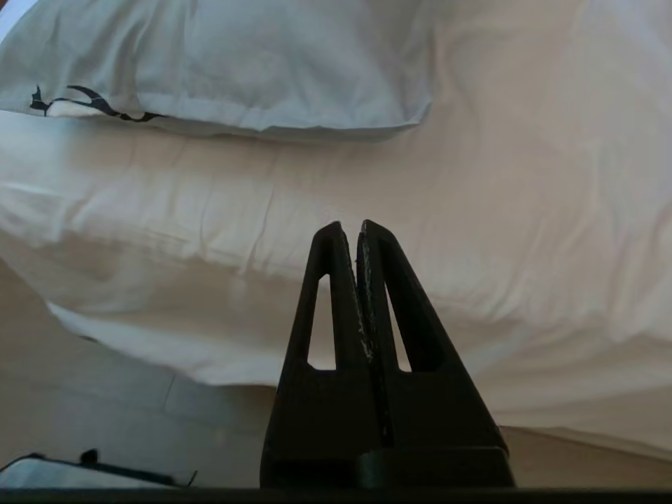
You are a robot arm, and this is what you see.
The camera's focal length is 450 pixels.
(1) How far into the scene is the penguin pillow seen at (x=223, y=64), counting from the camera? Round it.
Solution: Around 29 centimetres.
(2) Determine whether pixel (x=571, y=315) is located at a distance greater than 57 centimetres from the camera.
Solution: No.
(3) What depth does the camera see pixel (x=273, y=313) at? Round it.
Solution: About 45 centimetres.
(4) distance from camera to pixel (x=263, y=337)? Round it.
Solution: The camera is 51 centimetres from pixel (x=263, y=337).
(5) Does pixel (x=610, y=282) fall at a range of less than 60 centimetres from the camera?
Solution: Yes.
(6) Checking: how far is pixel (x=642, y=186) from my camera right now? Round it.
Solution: I'd estimate 37 centimetres.
